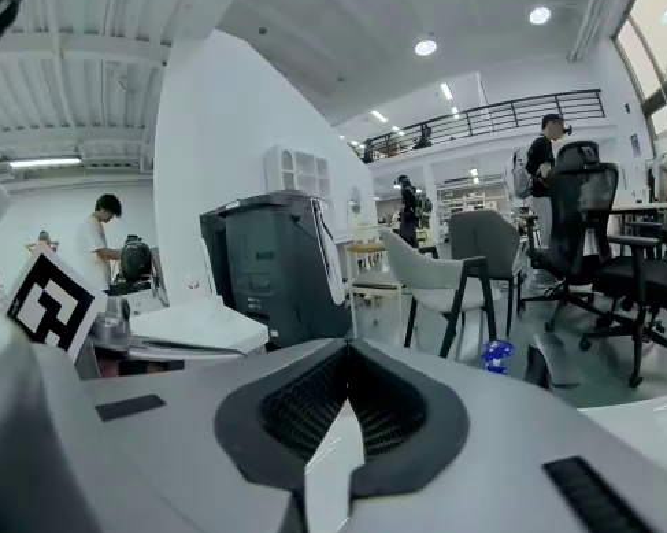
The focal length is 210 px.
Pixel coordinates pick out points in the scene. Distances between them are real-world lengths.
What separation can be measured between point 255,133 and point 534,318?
3.351 m

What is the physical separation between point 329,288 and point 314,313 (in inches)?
8.20

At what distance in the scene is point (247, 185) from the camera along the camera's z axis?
218.6 centimetres

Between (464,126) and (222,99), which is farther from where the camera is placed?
(464,126)

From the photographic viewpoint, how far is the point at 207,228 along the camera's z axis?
1454 mm

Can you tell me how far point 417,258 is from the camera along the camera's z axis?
0.772m

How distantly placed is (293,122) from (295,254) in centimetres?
275.6

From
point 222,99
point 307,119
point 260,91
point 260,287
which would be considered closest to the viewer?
point 260,287

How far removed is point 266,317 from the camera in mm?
1179

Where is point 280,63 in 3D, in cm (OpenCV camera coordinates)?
(-163.3, -561.0, 414.9)

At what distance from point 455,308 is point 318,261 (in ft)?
2.688

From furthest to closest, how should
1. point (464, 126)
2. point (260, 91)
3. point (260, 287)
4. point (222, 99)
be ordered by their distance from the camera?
1. point (464, 126)
2. point (260, 91)
3. point (222, 99)
4. point (260, 287)

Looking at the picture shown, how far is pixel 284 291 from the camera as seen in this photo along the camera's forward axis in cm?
111.1

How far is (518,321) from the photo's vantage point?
3.770 feet

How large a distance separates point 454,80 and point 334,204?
17.617ft

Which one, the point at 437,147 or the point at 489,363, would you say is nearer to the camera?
the point at 489,363

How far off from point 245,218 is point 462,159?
5779mm

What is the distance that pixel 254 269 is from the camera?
115.7 cm

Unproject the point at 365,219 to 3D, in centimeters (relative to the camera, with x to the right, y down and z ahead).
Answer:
(65.6, -97.0, 419.5)

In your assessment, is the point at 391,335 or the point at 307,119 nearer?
the point at 391,335

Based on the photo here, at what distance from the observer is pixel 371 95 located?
516.3 cm

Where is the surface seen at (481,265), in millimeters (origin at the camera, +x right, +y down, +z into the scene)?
(579, 7, 703)

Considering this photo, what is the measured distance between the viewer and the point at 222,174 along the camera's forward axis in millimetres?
1908
